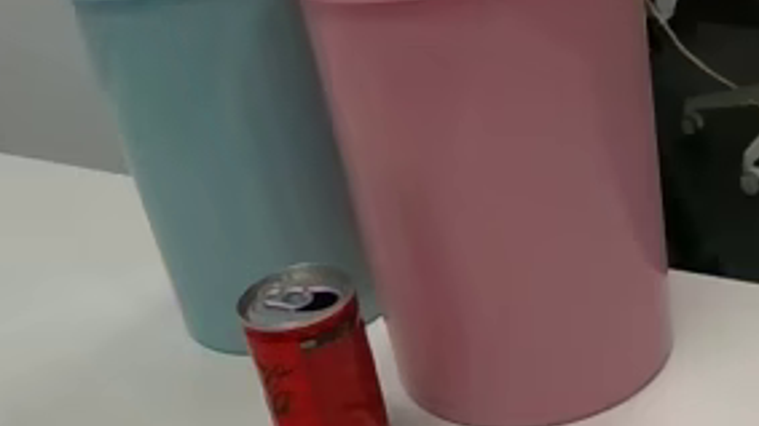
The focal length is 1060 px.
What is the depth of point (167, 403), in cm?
58.7
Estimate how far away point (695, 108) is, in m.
2.921
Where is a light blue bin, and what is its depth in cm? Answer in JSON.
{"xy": [221, 113], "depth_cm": 54.9}
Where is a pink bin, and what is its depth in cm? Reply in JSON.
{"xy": [494, 154], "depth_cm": 44.5}
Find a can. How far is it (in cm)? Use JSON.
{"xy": [323, 387], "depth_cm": 44.9}
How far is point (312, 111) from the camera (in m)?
0.567
